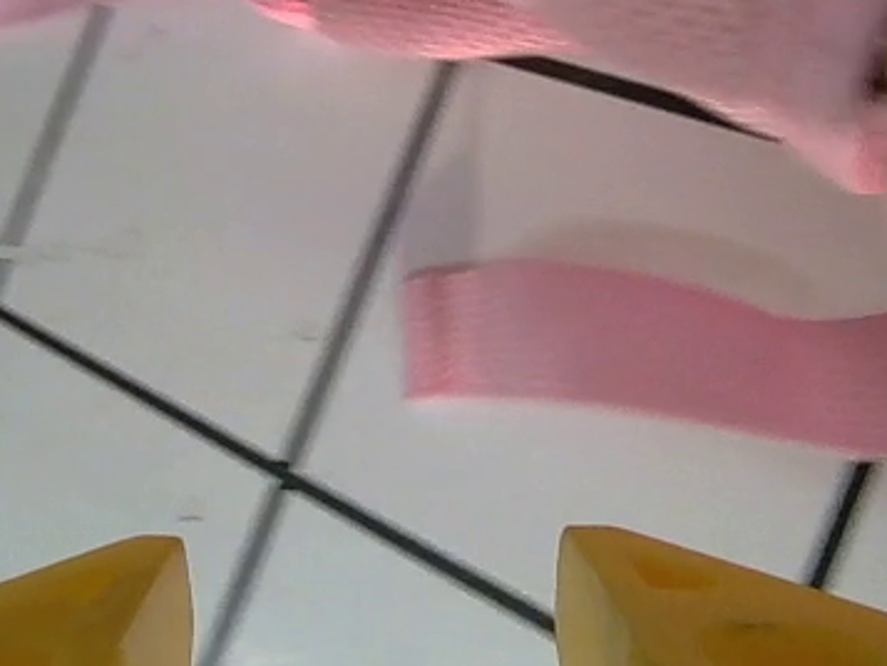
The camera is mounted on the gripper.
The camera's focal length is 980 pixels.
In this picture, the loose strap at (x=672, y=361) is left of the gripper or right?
Should be right.

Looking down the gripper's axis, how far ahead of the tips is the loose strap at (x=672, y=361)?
0.082 metres or so.

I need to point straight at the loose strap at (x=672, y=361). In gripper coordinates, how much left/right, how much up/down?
You'd move 0.057 metres to the right and 0.031 metres down.

